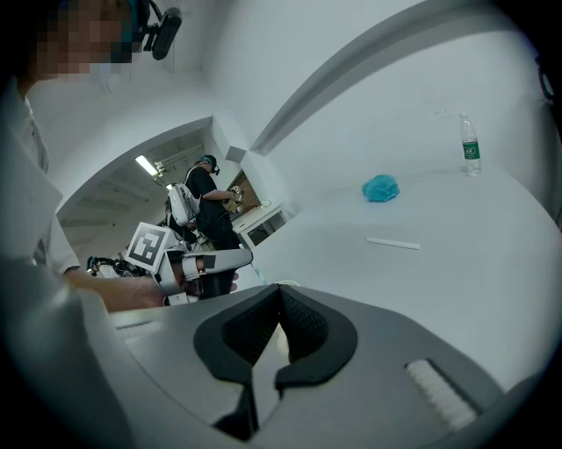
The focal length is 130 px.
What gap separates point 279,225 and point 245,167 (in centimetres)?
95.5

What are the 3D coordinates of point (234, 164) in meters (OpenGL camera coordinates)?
(-0.852, 1.030, -2.229)

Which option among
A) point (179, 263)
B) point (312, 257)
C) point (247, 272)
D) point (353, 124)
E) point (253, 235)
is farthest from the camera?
point (253, 235)

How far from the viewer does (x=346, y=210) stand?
52.5 centimetres

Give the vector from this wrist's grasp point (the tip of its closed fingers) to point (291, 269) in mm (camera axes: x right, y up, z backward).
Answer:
(34, -90, -269)

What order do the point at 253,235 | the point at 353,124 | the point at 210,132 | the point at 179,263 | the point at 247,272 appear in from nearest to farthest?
the point at 179,263 → the point at 247,272 → the point at 353,124 → the point at 210,132 → the point at 253,235

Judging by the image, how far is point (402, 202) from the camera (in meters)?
0.356

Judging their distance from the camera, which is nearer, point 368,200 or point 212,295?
point 212,295

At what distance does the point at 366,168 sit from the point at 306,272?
844 mm

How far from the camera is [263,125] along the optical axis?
1.069 m

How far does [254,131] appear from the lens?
4.005 ft

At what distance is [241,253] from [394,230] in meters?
0.366

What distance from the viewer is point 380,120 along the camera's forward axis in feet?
1.800

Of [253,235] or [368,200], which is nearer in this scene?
[368,200]

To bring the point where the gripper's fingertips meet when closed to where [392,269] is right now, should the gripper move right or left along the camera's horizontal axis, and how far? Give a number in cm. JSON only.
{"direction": "right", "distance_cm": 21.9}

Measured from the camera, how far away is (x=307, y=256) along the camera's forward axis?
39.2cm

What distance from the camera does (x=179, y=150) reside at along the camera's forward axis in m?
3.080

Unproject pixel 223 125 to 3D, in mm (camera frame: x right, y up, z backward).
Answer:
(-690, 1128, -1298)

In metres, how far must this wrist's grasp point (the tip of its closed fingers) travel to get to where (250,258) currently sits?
0.107

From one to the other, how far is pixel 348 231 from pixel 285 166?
1.192 meters

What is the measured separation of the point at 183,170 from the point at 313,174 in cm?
512.1

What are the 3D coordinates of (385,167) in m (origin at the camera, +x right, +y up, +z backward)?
(0.656, 0.338, -0.686)

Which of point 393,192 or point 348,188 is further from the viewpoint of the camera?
point 348,188

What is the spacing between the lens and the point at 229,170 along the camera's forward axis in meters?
2.560

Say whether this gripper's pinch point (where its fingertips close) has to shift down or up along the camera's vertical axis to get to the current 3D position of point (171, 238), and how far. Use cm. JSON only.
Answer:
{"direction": "up", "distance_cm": 2.7}

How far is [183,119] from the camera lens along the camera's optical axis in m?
1.104

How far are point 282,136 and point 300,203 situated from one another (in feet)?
2.530
